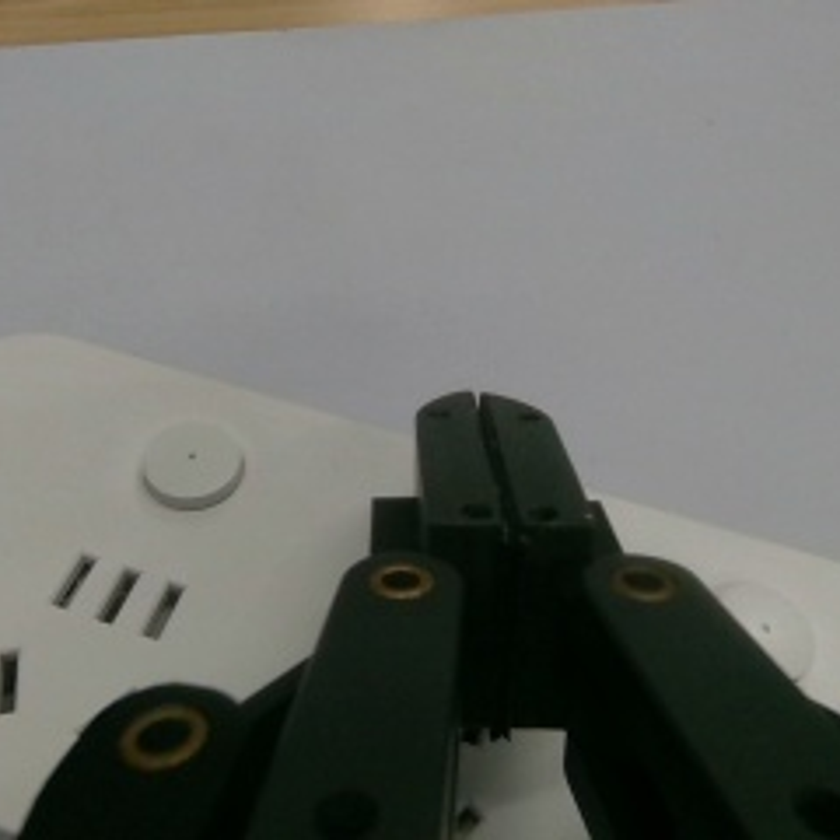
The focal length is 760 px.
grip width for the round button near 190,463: 0.014 meters
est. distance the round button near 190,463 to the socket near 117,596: 0.021 meters
